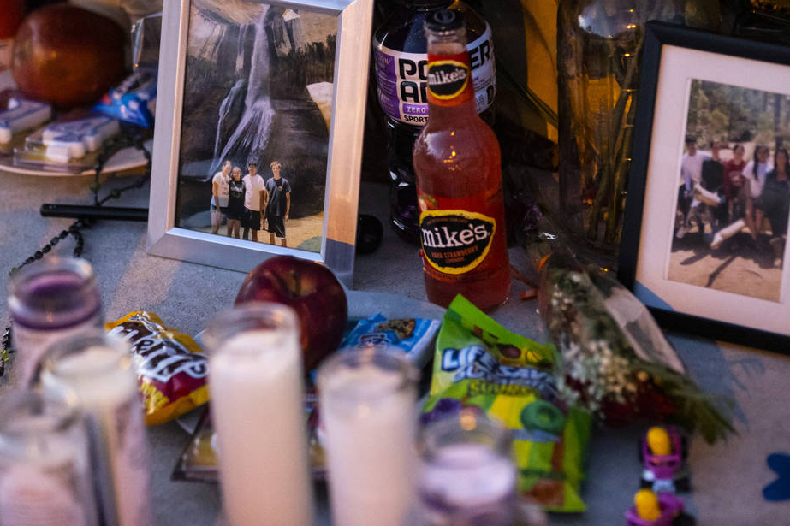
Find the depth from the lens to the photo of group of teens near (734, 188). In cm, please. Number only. 113.2
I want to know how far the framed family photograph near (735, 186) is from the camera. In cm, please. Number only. 113.1
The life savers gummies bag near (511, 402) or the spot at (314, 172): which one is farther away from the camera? spot at (314, 172)
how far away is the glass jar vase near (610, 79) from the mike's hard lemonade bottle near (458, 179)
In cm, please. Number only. 14.6
